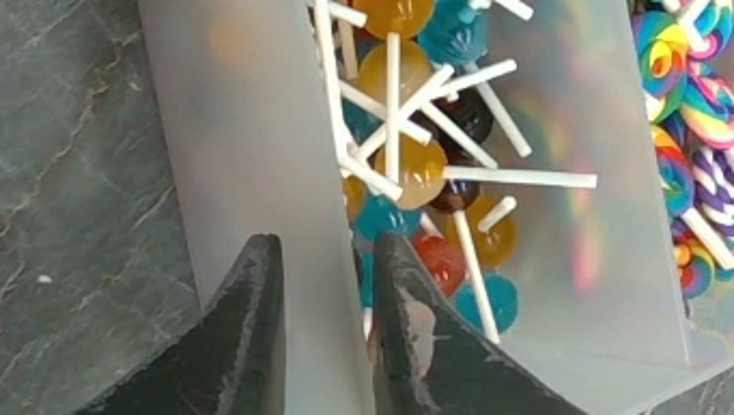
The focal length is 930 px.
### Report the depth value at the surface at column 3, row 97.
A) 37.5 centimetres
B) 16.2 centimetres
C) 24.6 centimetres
B

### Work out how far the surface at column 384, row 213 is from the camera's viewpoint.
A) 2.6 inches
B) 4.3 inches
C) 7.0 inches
C

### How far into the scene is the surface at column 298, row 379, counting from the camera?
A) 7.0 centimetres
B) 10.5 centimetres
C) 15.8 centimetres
C

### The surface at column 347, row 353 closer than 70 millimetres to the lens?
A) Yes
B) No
B

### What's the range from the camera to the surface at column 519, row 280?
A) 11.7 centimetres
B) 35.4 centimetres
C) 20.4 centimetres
C

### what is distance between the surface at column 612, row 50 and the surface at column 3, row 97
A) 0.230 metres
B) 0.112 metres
B

